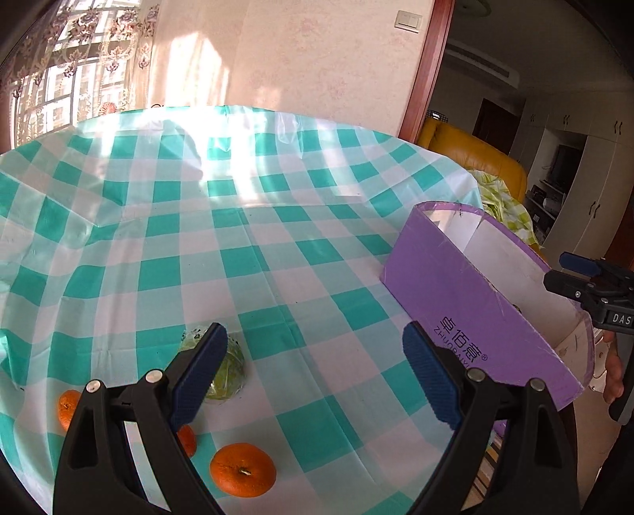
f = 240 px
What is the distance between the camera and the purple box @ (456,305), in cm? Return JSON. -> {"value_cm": 22.0}
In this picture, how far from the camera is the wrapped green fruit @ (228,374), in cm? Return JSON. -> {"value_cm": 16.7}
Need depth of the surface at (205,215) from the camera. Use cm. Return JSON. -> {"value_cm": 37.7}
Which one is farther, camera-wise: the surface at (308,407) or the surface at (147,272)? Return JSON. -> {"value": "surface at (147,272)"}
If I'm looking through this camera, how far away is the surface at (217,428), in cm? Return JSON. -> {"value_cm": 15.0}
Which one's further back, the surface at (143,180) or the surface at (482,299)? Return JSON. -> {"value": "surface at (143,180)"}
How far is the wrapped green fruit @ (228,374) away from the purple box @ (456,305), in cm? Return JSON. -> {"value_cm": 22.4}
